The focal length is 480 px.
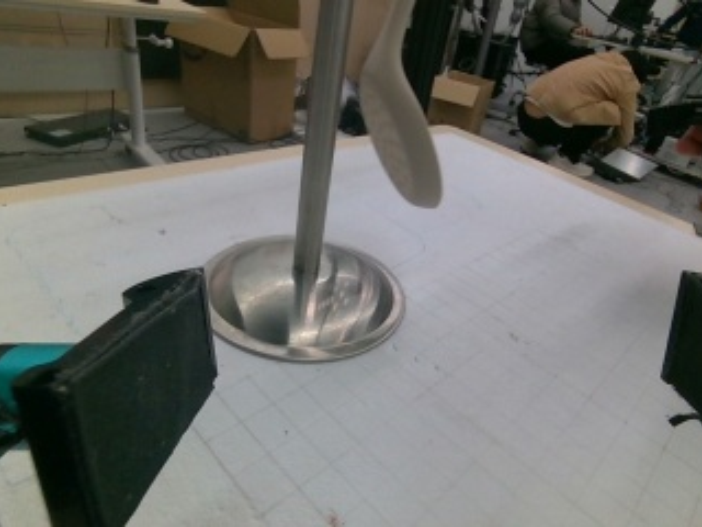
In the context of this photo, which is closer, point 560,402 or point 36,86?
point 560,402

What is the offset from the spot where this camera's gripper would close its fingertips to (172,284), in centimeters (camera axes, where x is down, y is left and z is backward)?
(-0.4, 4.8, 3.2)

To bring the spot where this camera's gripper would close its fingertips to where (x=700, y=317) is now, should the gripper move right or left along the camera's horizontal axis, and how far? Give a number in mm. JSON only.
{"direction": "right", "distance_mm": 38}

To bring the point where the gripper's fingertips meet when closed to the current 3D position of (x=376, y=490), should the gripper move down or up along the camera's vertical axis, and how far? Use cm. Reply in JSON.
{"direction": "down", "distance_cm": 10.1}

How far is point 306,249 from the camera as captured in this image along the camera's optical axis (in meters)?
0.33

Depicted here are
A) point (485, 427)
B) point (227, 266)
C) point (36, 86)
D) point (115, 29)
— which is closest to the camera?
point (485, 427)

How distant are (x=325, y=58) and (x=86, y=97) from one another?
95.01 inches

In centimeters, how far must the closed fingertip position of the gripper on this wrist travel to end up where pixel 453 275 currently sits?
29.3

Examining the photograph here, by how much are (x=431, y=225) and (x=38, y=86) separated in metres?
1.88

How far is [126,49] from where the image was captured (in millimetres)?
1847

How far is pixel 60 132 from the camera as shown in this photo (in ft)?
6.74

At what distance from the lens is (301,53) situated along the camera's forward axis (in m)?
2.31

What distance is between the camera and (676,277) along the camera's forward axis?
0.46 m

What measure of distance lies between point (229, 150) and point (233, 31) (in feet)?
1.69

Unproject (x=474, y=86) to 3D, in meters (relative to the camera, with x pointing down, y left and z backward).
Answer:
(-0.955, -0.673, -2.524)

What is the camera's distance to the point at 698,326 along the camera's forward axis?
0.07 metres

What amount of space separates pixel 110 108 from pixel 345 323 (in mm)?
2337

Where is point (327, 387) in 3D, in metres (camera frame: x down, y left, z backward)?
(0.072, 0.013, -0.277)

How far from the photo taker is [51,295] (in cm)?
31.5

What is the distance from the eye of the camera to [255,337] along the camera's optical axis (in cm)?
30.1

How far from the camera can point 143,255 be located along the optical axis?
0.36 meters

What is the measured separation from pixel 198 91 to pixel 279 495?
8.447ft

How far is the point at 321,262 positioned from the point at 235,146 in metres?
2.12

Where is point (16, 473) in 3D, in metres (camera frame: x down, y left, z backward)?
(0.090, 0.143, -0.217)

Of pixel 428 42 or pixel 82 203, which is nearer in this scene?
pixel 82 203

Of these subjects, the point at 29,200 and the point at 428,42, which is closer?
the point at 29,200

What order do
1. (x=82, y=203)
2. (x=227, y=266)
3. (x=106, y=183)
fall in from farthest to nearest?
1. (x=106, y=183)
2. (x=82, y=203)
3. (x=227, y=266)
